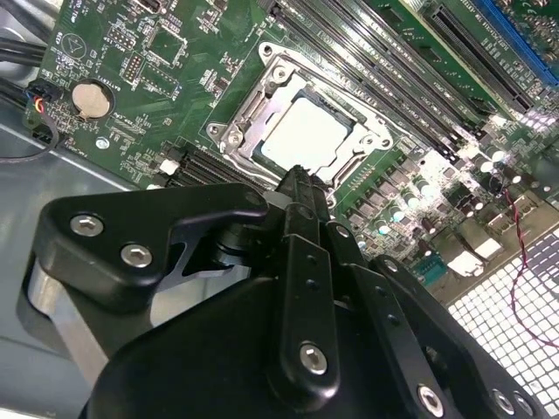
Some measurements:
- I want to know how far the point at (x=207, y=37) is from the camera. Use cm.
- Maybe 18.4 cm.
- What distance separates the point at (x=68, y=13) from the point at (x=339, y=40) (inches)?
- It's about 5.5 in.
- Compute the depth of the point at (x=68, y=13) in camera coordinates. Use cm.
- Somewhere near 17.5 cm.
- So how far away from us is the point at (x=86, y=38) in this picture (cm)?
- Somewhere near 18.1 cm.
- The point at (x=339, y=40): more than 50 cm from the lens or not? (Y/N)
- N
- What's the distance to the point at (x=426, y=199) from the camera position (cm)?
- About 25.0 cm.
